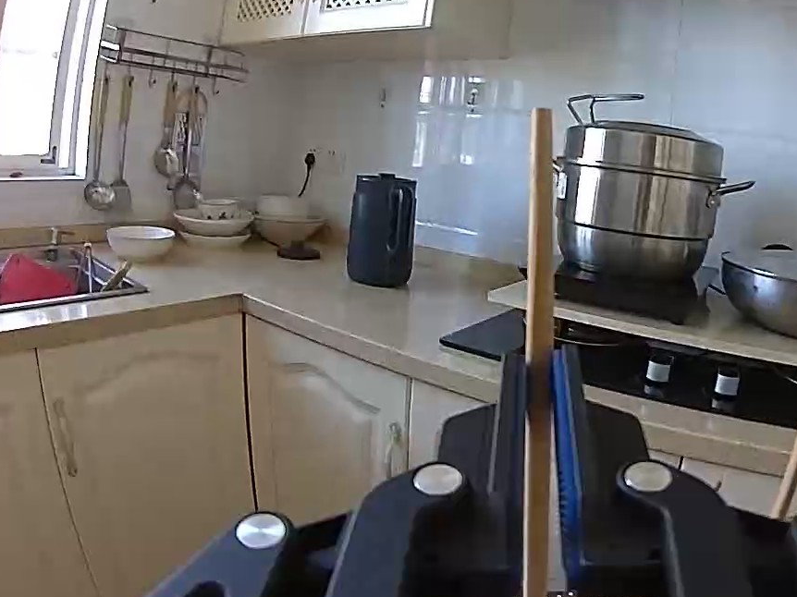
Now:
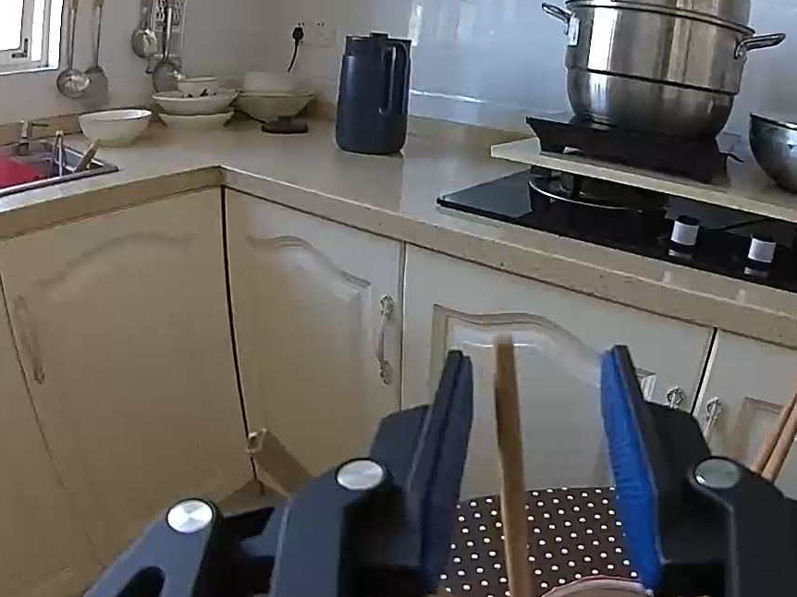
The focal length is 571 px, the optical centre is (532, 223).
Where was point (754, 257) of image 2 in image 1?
[721, 391]
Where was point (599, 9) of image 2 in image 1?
[584, 168]
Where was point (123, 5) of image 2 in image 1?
[146, 123]
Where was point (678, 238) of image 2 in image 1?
[652, 376]
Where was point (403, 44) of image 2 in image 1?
[409, 186]
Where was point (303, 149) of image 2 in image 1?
[317, 277]
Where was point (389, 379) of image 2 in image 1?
hidden
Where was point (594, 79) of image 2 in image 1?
[580, 231]
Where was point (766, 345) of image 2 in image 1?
[727, 469]
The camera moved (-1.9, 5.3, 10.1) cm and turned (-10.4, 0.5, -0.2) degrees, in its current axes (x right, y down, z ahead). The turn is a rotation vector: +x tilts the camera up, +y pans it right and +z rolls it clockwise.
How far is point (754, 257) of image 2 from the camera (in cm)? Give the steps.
Same point in image 1: (721, 391)
Lens distortion: too large to triangulate
Depth ≈ 65.4 cm
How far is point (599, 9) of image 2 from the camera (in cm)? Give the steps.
Same point in image 1: (584, 168)
Lens distortion: too large to triangulate
Depth ≈ 76.6 cm
